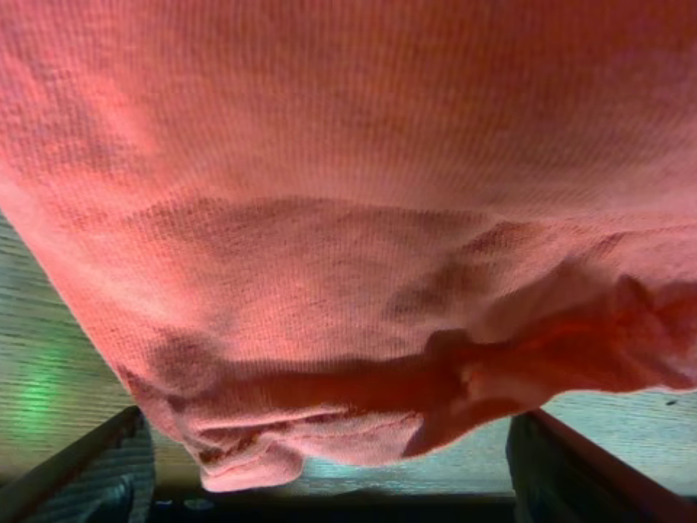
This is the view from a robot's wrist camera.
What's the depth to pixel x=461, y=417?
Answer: The camera is 0.104 m from pixel x=461, y=417.
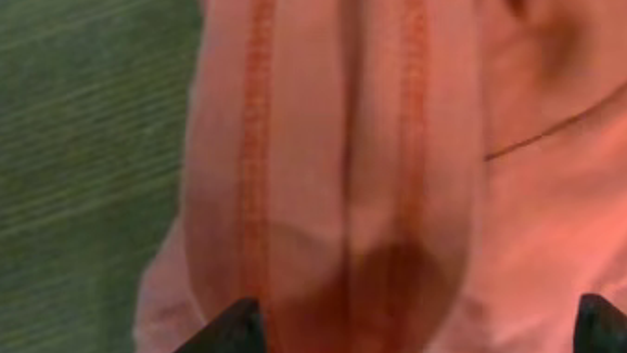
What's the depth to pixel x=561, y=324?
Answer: The camera is 0.142 m from pixel x=561, y=324.
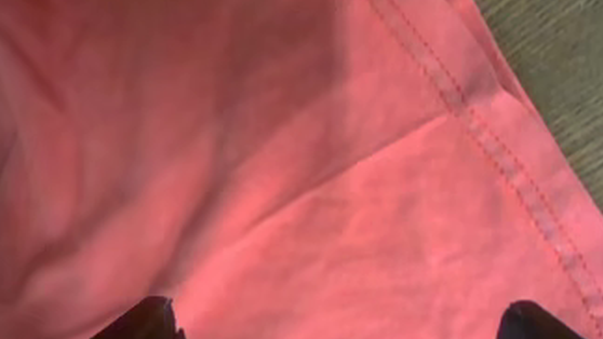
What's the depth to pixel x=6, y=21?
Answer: The camera is 0.239 m from pixel x=6, y=21.
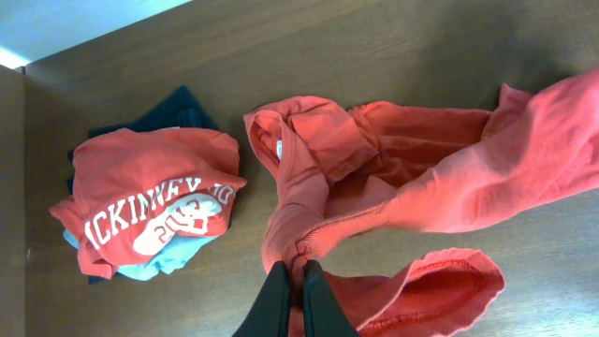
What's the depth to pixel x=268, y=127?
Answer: The camera is 0.469 m from pixel x=268, y=127.
